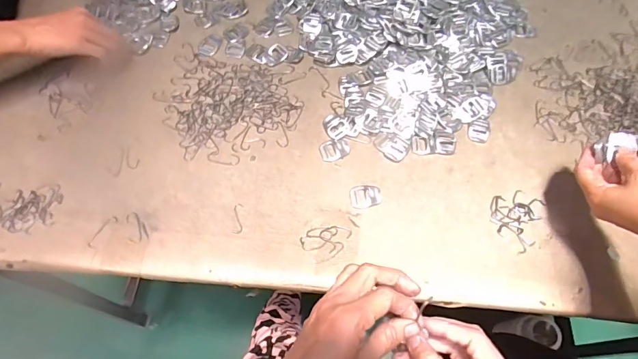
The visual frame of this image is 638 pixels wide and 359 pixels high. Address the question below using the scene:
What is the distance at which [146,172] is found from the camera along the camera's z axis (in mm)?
513

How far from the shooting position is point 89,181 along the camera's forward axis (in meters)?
0.504

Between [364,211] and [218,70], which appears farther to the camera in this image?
[218,70]

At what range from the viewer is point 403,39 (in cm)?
58.5

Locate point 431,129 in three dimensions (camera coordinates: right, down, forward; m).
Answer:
(0.154, -0.069, 0.543)

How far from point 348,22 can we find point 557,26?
0.345m

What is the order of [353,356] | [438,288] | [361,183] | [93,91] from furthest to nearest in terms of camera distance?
[93,91], [361,183], [438,288], [353,356]

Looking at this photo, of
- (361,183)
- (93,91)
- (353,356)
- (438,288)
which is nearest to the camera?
(353,356)

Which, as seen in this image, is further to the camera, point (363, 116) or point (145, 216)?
point (363, 116)

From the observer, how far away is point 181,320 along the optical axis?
1.160 m

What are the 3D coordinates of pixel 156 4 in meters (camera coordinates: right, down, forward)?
(-0.263, -0.283, 0.642)

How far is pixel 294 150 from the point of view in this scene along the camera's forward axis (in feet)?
1.741

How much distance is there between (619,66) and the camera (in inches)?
24.13

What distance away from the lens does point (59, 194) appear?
494 millimetres

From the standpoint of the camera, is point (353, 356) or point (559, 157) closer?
point (353, 356)

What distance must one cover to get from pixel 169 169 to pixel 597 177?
1.638 feet

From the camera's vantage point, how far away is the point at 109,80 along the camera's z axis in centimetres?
57.3

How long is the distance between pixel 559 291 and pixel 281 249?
31.8 centimetres

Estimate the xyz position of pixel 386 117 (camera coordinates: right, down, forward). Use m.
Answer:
(0.092, -0.085, 0.544)

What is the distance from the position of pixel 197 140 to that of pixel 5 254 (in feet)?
0.833

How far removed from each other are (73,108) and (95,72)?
0.064 m

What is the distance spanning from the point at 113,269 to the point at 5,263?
12.9cm

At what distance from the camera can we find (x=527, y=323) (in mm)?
1001
